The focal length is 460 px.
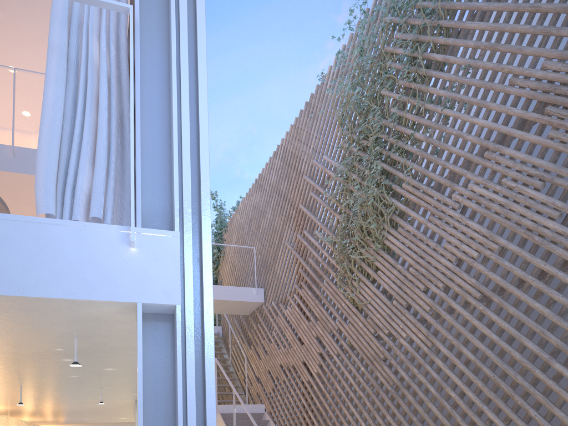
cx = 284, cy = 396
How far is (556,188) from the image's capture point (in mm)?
2071

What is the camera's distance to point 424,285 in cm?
276

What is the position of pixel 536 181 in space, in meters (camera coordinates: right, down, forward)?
(1.15, -0.98, 2.08)

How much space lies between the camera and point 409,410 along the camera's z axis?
2875 mm

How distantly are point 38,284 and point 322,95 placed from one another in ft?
13.4

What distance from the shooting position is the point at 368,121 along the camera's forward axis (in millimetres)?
3395

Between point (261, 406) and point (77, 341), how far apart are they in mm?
3815

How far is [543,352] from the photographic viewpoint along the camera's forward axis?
205 centimetres

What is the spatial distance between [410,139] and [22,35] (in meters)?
2.69

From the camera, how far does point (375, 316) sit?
10.5 feet

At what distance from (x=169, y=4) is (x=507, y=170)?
70.0 inches

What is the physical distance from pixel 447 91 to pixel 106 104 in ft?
7.49

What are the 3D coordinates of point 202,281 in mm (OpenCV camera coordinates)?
(-182, -255, 1014)

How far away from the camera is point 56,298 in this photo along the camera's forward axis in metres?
0.90

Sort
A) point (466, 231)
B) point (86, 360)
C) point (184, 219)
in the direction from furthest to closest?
point (466, 231) > point (86, 360) > point (184, 219)

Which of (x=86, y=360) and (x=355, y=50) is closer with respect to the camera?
(x=86, y=360)

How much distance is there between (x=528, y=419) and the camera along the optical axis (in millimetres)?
2182

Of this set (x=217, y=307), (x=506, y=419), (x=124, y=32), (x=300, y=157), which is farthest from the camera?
(x=217, y=307)

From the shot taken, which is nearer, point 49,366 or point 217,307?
point 49,366

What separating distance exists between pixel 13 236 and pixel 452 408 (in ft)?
7.40

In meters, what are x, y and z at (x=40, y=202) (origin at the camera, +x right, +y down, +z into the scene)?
(-0.53, -0.43, 1.00)

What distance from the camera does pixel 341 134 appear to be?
3570 millimetres

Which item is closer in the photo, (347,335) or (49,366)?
(49,366)
